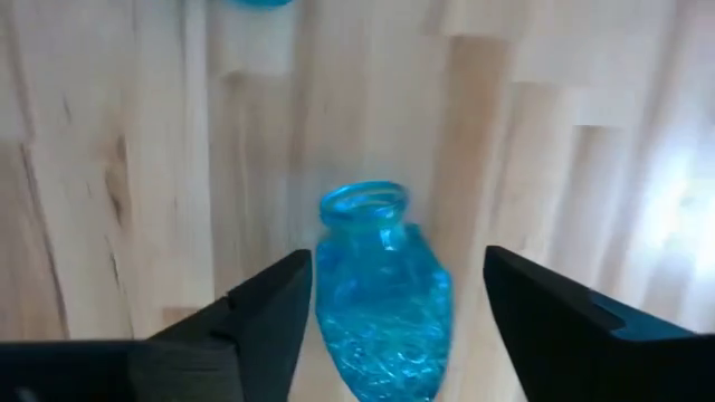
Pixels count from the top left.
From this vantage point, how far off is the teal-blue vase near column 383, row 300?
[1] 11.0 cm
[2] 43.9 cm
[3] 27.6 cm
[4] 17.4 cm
[4]
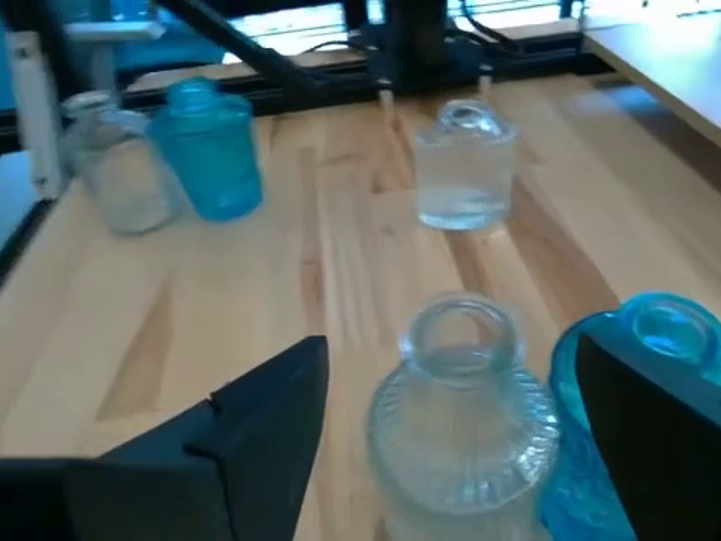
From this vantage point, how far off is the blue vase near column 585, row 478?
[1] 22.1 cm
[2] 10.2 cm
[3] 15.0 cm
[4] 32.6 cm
[3]
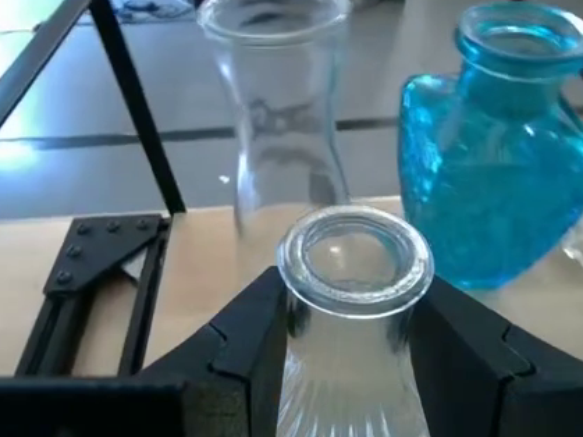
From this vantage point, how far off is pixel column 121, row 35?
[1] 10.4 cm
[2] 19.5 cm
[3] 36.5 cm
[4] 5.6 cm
[2]
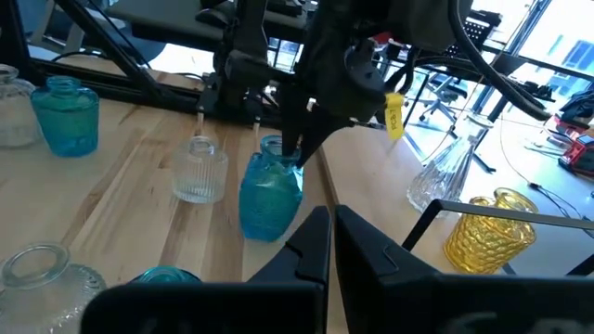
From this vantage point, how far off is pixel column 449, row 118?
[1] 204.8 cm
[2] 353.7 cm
[2]
